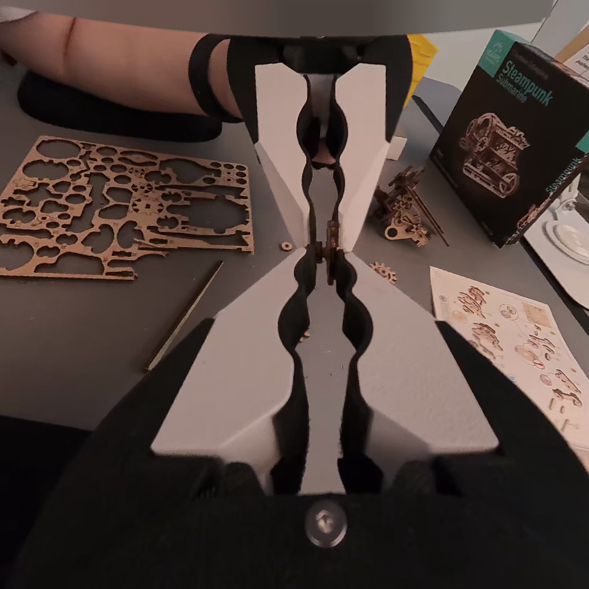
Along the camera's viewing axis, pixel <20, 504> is 16.1 cm out.
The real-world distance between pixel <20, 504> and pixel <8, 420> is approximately 4.2 cm.
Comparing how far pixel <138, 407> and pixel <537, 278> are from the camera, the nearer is pixel <138, 407>.
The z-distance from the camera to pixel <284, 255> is 31.2 cm.
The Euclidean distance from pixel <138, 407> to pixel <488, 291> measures 35.6 cm.
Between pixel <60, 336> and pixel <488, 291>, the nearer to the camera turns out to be pixel <60, 336>.
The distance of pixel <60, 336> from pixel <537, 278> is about 45.0 cm.
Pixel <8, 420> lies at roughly 18.4 cm from the camera.
